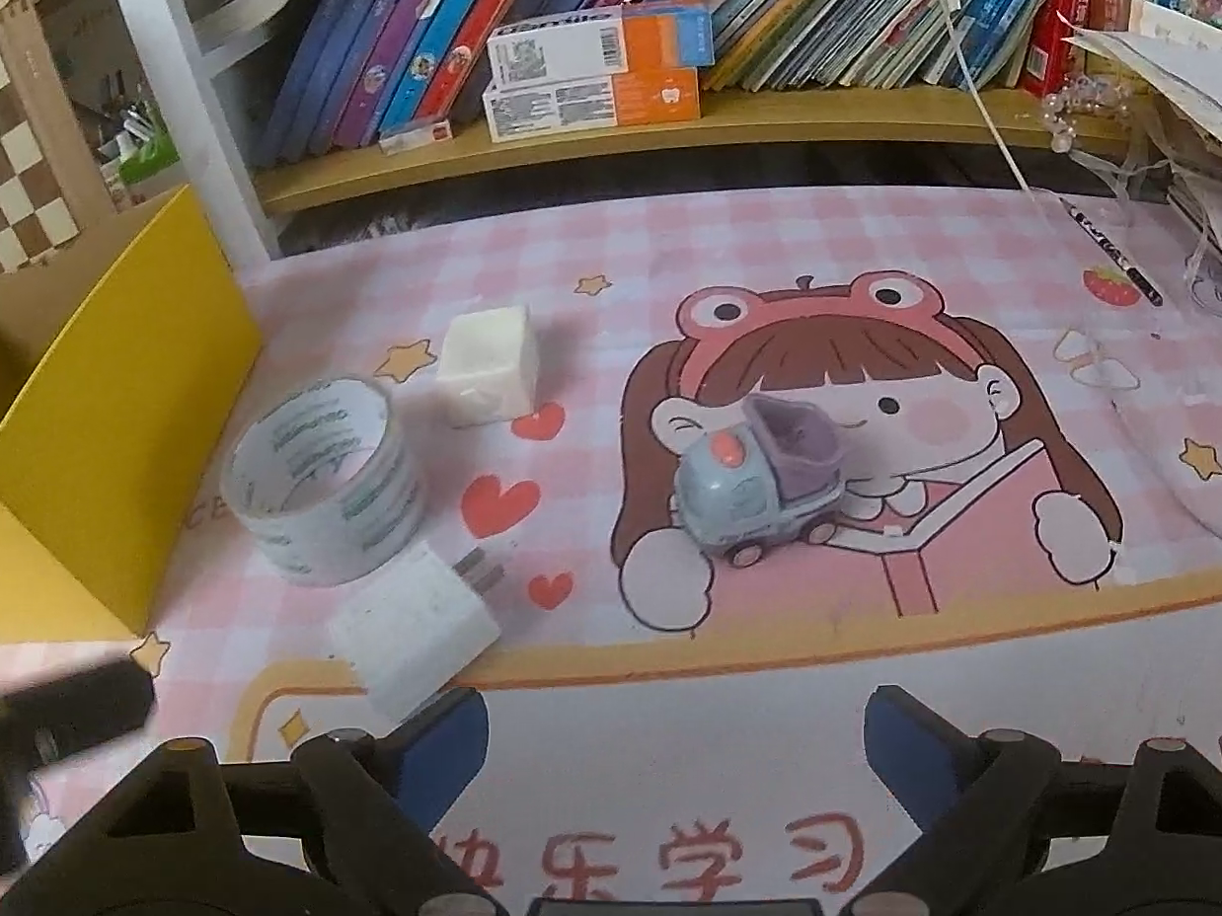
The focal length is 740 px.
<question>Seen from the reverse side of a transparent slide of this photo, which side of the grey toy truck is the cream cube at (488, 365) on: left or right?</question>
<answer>right</answer>
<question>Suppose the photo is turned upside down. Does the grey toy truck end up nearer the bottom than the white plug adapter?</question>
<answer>yes</answer>
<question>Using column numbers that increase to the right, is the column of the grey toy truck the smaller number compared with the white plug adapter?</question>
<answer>no</answer>
